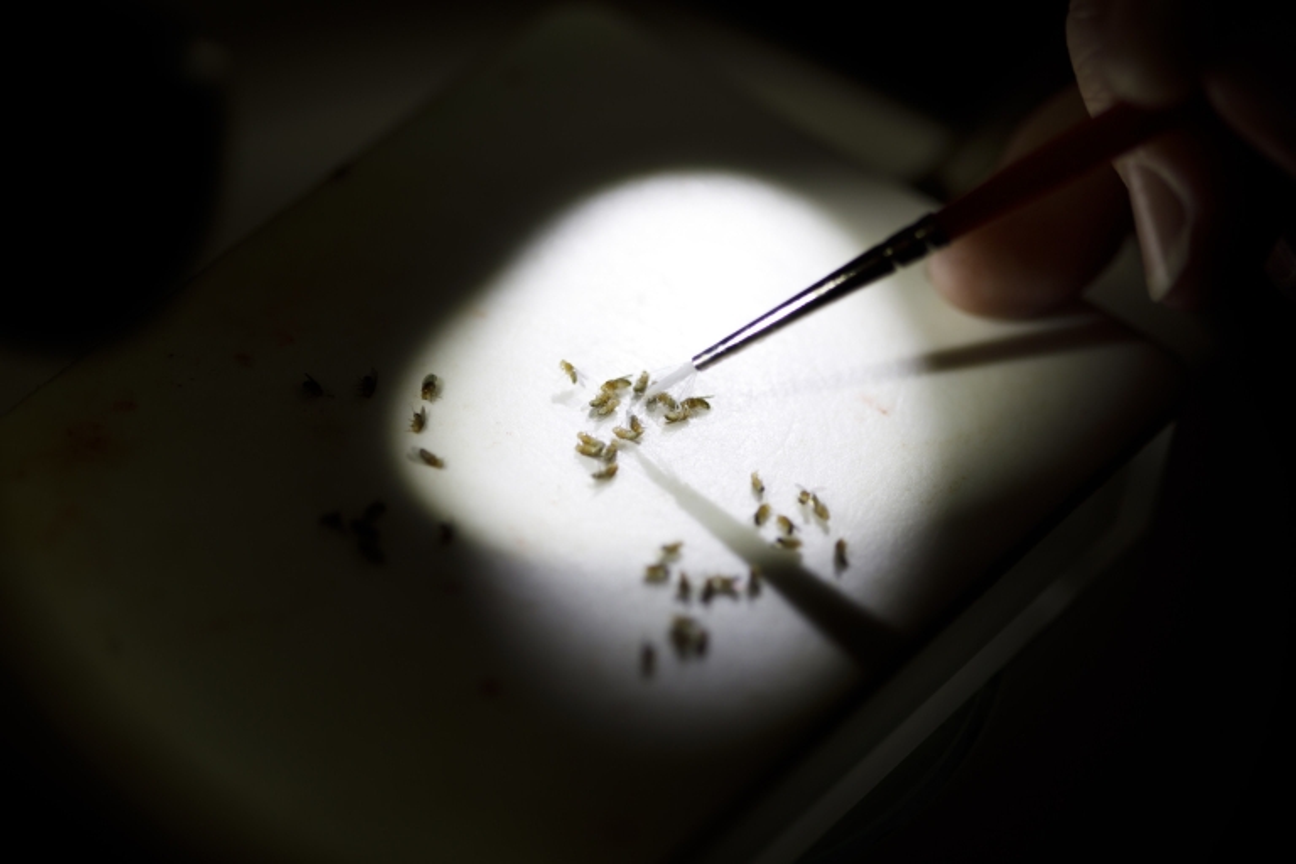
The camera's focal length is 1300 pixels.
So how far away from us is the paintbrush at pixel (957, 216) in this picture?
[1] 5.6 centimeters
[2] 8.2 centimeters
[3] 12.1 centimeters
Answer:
[3]
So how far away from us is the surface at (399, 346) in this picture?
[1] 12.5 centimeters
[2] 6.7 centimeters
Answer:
[1]
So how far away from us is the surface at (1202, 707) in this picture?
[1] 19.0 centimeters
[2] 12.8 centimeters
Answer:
[2]
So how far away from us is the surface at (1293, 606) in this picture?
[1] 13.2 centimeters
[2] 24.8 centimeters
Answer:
[1]
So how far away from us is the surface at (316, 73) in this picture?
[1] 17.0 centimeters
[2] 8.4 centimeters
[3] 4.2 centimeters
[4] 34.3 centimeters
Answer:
[1]
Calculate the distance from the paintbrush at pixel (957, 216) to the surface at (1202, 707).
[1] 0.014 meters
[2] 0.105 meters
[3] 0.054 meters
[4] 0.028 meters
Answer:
[3]
